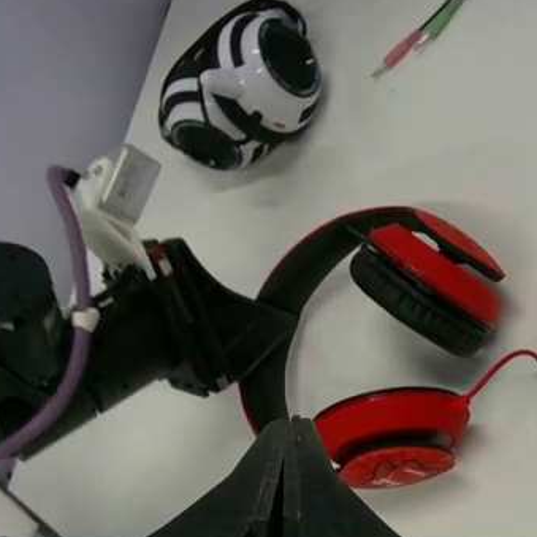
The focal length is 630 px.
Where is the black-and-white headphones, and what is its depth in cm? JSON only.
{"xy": [241, 92], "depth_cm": 47.8}
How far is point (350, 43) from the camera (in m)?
0.528
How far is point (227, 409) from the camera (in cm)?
51.1
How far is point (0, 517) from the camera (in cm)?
73.2
